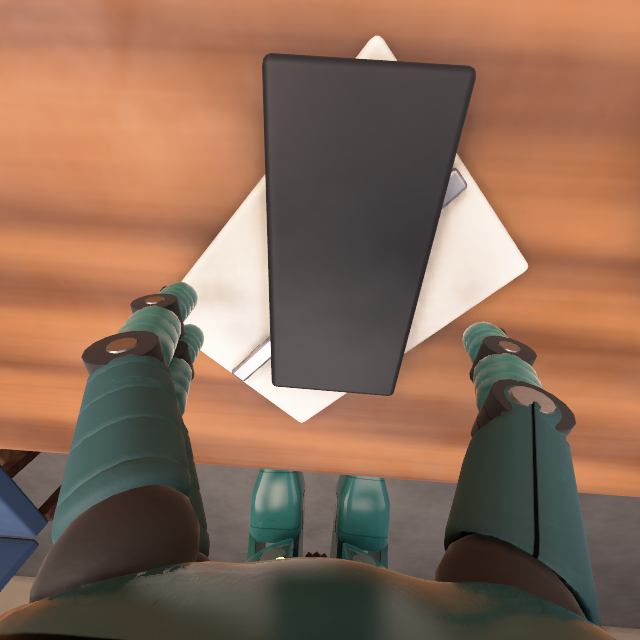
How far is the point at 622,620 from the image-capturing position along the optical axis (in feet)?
7.07

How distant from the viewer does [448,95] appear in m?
0.09

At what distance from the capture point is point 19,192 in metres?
0.14

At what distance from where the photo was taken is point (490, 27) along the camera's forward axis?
0.10 metres

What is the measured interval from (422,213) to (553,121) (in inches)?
2.78

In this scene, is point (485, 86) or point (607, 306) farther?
point (607, 306)

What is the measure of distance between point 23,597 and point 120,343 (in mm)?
4109

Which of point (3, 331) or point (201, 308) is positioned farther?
point (3, 331)

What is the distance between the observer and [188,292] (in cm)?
11.7

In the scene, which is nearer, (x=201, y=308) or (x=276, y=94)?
(x=276, y=94)

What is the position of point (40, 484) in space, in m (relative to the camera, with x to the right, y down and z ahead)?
(-1.769, 1.041, 1.599)

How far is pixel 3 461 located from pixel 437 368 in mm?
1255

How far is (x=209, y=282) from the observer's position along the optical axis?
146 mm

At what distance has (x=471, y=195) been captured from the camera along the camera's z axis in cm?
11.9

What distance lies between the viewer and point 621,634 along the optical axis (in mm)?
2191

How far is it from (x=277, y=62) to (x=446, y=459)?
0.28 metres

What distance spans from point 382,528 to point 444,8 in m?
0.70

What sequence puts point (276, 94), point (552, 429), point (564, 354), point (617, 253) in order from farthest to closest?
point (564, 354), point (617, 253), point (276, 94), point (552, 429)

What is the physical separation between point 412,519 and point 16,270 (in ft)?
6.79

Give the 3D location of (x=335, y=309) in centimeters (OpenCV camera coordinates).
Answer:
(0.8, -0.6, 13.6)

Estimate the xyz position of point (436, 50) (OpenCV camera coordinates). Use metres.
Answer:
(0.048, -0.110, 0.103)

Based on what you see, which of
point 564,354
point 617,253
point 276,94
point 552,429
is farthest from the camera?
point 564,354

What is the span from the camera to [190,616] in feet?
0.08
